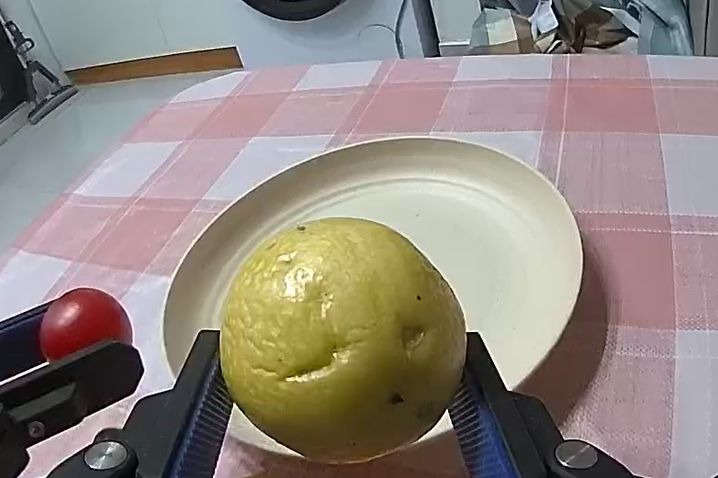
Ignore everything else; how wide is the lemon at (340, 327)? Measure in cm. 4.5
I need the actual distance from the plate at (483, 216) to the lemon at (340, 327), not the on-screen one. Measure in cm. 21.2
Say which is more distant from the camera: the lemon at (340, 327) or the plate at (483, 216). plate
